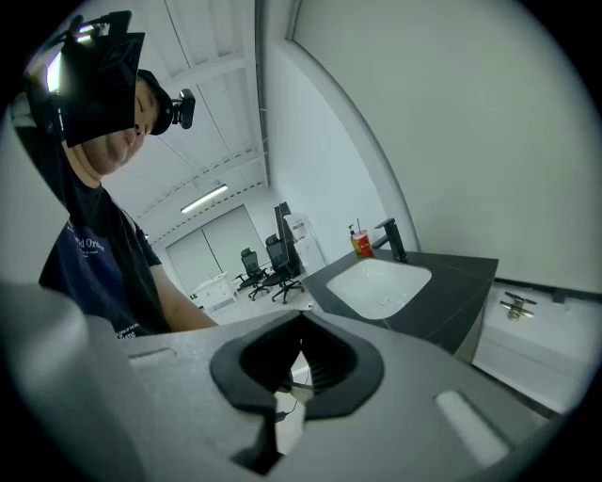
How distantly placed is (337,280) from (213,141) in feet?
8.317

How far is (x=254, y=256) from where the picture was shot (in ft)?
10.774

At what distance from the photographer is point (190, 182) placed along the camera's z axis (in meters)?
2.250

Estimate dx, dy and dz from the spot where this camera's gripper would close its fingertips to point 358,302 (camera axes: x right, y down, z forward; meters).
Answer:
(0.240, 0.199, 0.432)

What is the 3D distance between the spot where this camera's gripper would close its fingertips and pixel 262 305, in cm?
278.6

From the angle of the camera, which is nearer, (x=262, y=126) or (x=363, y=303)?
(x=363, y=303)

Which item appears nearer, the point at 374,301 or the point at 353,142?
the point at 374,301

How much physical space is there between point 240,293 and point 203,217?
7.669 feet

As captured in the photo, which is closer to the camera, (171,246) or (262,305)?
(262,305)

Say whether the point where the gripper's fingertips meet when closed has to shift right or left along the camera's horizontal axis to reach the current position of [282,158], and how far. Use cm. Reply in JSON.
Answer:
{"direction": "left", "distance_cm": 27.8}

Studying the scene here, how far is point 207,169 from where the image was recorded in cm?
226.5

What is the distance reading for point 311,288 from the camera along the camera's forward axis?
729mm

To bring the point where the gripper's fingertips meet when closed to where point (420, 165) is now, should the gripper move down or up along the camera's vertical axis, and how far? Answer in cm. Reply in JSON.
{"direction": "up", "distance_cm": 39.6}

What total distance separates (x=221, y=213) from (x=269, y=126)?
265.3 cm

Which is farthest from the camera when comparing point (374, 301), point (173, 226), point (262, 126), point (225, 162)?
point (173, 226)

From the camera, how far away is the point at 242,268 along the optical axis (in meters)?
3.650

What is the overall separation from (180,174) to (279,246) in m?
2.263

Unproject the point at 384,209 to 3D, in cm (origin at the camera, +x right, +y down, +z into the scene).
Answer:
(42.2, -16.7, 66.6)

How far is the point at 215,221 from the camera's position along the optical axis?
347.3 cm

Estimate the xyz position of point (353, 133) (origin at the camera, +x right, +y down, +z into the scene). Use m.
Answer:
(0.270, -0.578, 0.624)

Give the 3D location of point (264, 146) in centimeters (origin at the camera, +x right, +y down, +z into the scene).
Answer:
(-69.0, -175.0, 227.5)

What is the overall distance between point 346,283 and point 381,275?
17.1cm

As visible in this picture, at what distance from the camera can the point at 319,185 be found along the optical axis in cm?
124.5

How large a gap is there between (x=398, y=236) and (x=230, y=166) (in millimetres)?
2978

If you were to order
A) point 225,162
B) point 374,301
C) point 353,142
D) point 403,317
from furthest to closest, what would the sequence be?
point 225,162 > point 353,142 > point 374,301 > point 403,317

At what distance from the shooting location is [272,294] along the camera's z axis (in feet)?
9.430

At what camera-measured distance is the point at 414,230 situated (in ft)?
2.258
